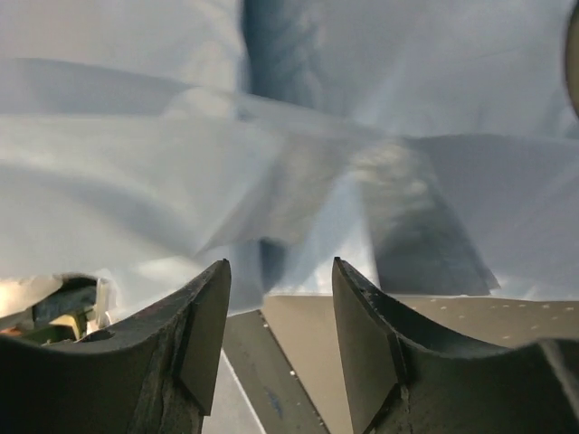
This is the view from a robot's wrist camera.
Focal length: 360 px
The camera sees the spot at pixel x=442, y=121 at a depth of 0.184 meters.
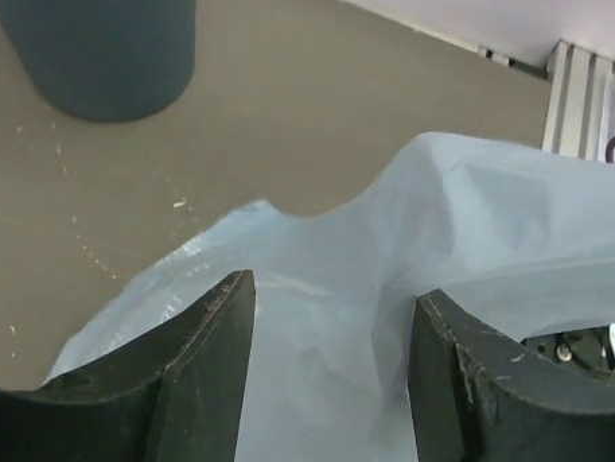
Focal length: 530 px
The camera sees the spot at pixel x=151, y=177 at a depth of 0.476 meters.
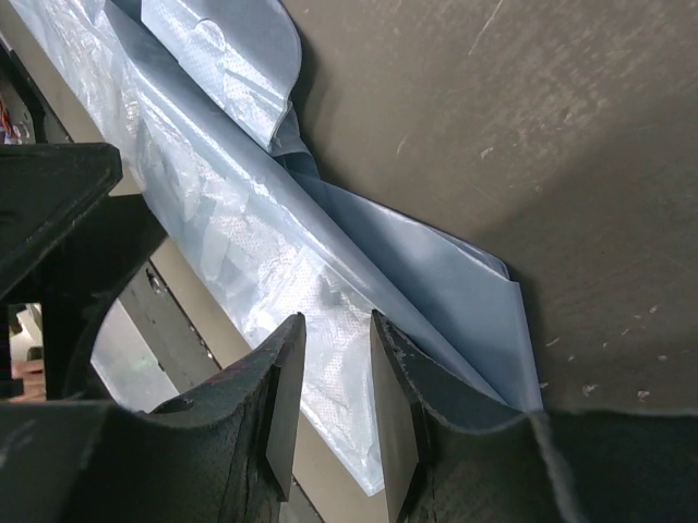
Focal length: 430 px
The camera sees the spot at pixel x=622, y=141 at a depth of 0.079 meters.
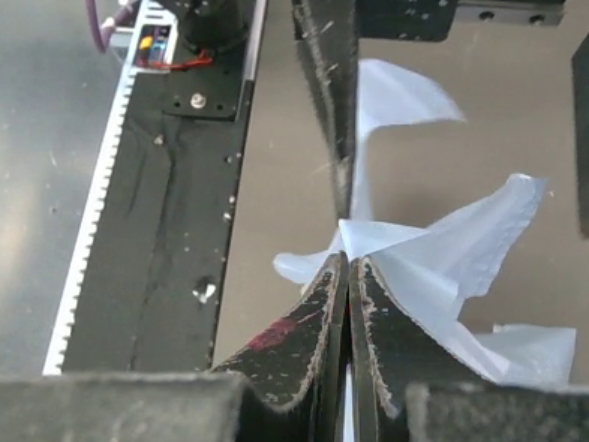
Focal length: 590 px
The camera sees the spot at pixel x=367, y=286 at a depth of 0.118 meters.
